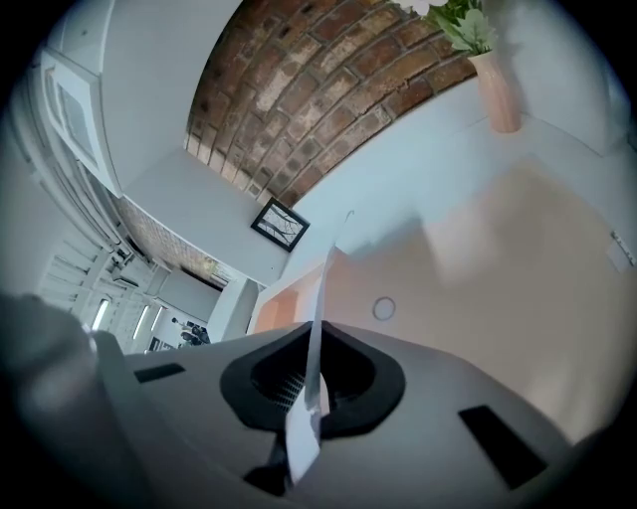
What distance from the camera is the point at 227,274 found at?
3.287ft

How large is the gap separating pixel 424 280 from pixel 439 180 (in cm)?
16.7

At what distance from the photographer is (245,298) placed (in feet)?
2.829

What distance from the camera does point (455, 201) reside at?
15.0 centimetres

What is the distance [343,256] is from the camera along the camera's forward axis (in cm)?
22.3

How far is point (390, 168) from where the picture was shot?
293 millimetres

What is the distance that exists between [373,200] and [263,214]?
313 mm

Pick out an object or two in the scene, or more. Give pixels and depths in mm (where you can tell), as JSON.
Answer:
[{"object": "tray", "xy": [285, 288], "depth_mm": 248}, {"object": "paper", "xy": [320, 288]}]

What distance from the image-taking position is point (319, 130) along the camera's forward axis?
0.327m

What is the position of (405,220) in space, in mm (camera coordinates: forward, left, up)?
(204, -131, 47)

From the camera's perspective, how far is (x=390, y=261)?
0.619 ft

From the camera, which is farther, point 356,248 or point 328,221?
point 328,221

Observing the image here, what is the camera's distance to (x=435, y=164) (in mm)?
203

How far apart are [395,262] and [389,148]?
25.2 centimetres

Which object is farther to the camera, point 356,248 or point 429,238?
point 356,248

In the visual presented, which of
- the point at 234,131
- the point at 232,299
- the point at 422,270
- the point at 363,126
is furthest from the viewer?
the point at 232,299

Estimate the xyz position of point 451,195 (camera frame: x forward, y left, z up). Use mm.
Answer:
(158, -182, 76)

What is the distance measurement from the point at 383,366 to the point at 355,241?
0.762 ft
